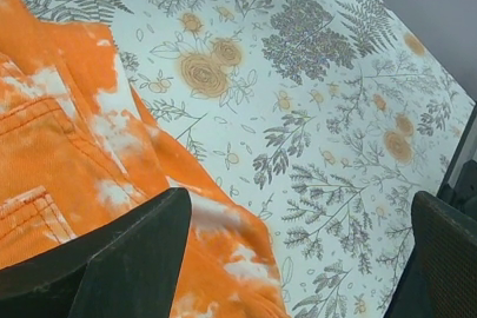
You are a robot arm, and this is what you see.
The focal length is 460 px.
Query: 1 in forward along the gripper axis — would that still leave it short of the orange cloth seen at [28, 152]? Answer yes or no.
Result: Yes.
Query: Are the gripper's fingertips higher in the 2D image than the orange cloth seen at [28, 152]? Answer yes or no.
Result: No.
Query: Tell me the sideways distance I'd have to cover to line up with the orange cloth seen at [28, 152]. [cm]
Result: 13.4 left
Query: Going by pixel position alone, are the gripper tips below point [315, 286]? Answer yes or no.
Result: No.
